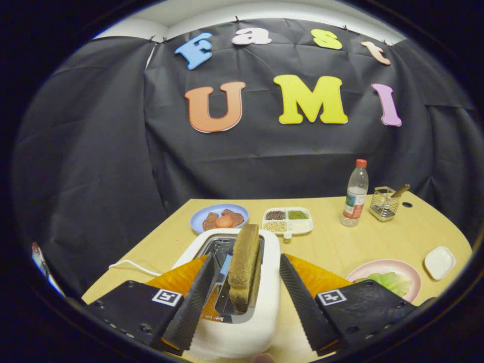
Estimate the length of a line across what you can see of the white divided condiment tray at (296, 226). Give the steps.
Actual span ≈ 16.1 cm
Edge pixels: (262, 221), (312, 221)
Apparent span = 312 − 262 = 50 px
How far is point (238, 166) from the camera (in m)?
0.79
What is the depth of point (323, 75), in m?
0.60
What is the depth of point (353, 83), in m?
0.59
